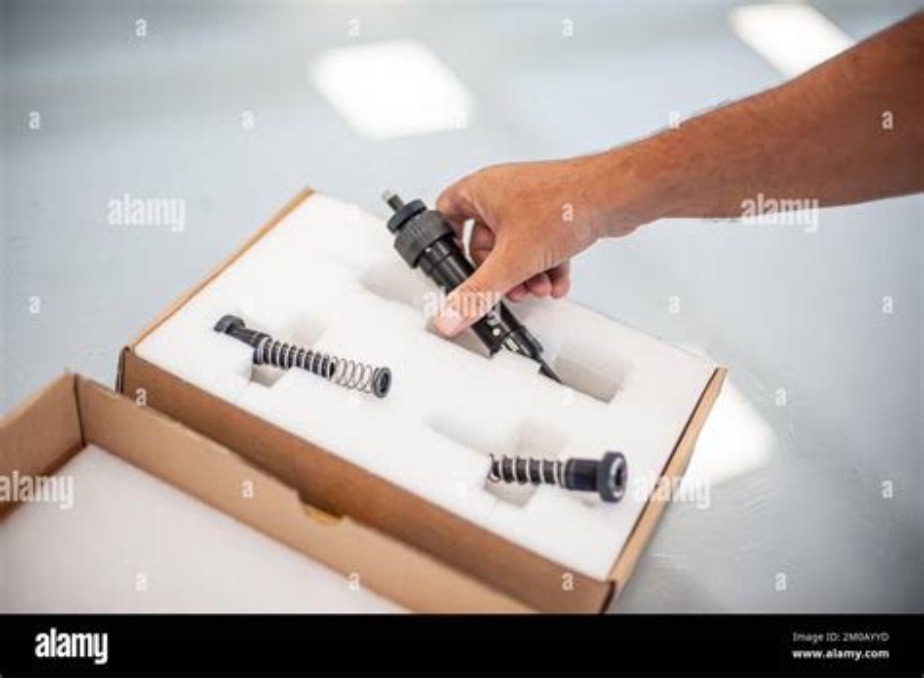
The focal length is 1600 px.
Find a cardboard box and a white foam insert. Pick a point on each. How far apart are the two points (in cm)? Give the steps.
Cardboard box: at (392, 499), depth ≈ 85.4 cm
White foam insert: at (437, 382), depth ≈ 91.0 cm
Offset across the image ≈ 6.5 cm
Depth offset = 91.0 - 85.4 = 5.6 cm
Total distance = sqrt(offset across the image^2 + depth offset^2) = sqrt(6.5^2 + 5.6^2) = 8.6 cm
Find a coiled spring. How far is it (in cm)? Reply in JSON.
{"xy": [324, 367], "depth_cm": 89.3}
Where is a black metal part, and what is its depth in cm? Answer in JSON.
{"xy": [453, 271], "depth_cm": 94.1}
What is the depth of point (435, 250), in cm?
94.2
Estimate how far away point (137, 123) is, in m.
1.225
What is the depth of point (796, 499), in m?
1.016
